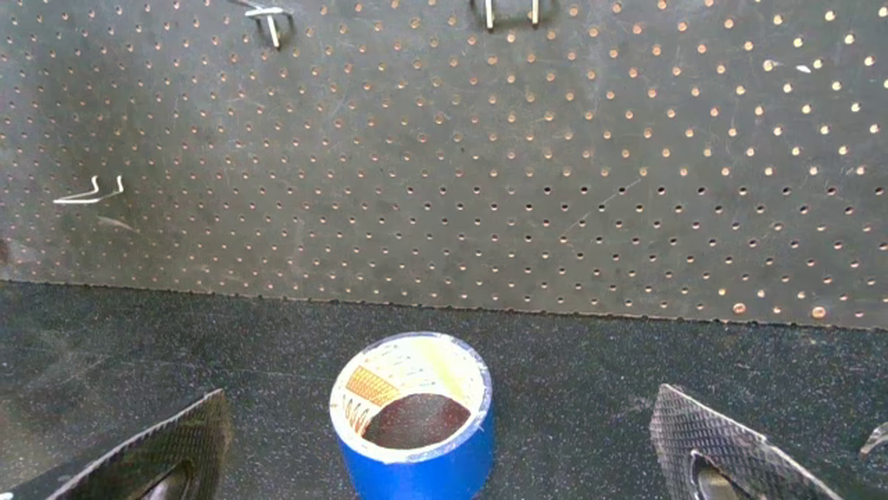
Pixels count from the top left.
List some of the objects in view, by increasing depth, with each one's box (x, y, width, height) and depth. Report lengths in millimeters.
1. blue tape roll: [330, 332, 164, 168]; 221 mm
2. black pegboard: [0, 0, 888, 328]; 302 mm
3. metal pegboard hook: [53, 175, 70, 29]; 428 mm

